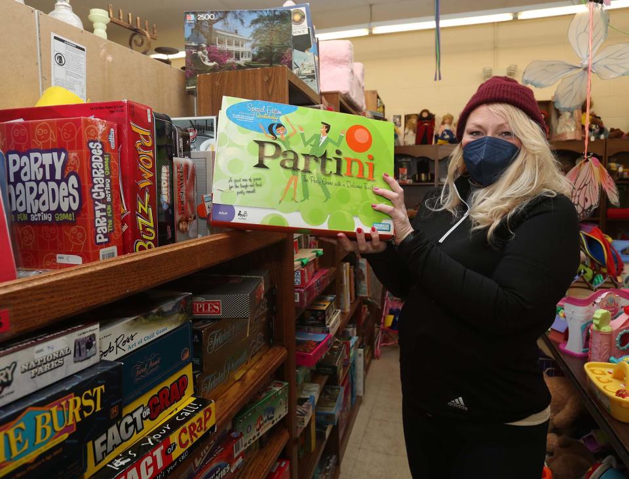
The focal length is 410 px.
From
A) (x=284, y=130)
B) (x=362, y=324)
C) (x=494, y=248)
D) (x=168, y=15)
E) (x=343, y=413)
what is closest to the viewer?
(x=284, y=130)

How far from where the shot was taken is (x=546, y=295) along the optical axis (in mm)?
1034

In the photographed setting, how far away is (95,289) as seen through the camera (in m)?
0.59

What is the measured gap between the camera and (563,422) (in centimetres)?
222

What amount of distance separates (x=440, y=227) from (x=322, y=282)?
98 centimetres

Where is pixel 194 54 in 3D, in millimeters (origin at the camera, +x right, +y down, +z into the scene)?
(-447, -690, 1520)

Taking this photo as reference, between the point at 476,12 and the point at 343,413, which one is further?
the point at 476,12

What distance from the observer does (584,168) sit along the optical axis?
239 centimetres

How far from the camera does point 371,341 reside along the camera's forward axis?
4.21 metres

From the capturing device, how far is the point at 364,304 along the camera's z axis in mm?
3885

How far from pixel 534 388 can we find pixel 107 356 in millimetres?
1144

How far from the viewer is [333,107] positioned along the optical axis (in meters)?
2.50

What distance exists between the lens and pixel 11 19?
94 cm

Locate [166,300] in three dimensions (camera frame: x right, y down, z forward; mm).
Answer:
(-297, 122, 820)

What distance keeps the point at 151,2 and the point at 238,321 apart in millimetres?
5450

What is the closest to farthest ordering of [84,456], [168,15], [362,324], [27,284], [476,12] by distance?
1. [27,284]
2. [84,456]
3. [362,324]
4. [476,12]
5. [168,15]

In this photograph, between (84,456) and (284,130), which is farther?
(284,130)

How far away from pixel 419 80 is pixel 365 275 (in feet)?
11.8

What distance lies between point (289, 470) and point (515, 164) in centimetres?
129

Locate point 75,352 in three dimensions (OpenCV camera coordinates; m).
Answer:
(-0.34, 0.16, 0.58)

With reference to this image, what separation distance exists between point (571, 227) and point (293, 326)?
0.90m

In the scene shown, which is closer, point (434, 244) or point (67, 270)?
point (67, 270)

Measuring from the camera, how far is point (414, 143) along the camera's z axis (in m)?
5.42
